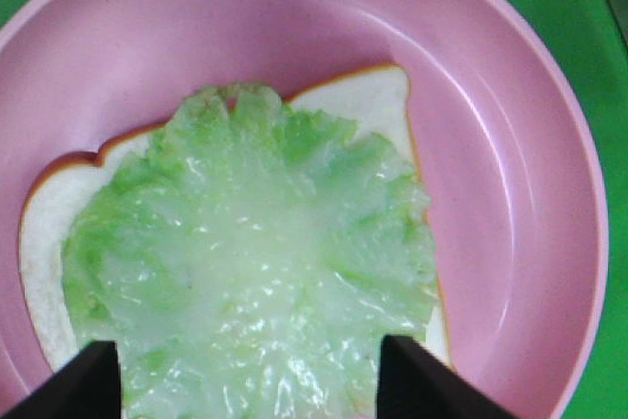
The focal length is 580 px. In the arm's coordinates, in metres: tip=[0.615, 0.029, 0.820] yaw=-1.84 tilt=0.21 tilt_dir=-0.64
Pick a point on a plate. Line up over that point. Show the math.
Plate: at (101, 56)
Where the gripper would land: (228, 295)
Error right in the image ≈ -0.040 m
Error up in the image ≈ 0.072 m
Image right, in the arm's axes = (cos(yaw), sin(yaw)) = (cos(-1.84), sin(-1.84)) = (-0.266, -0.964)
Image up, in the arm's axes = (-sin(yaw), cos(yaw)) = (0.964, -0.266)
Move = error right × image right + error up × image up = -0.040 × (-0.266, -0.964) + 0.072 × (0.964, -0.266) = (0.080, 0.019) m
Goal = tip + move = (0.615, 0.029) + (0.080, 0.019) = (0.695, 0.048) m
Distance to move = √(0.080² + 0.019²) = 0.082 m
Lined up to begin with (within 0.02 m)? 0.082 ≥ 0.02, so no
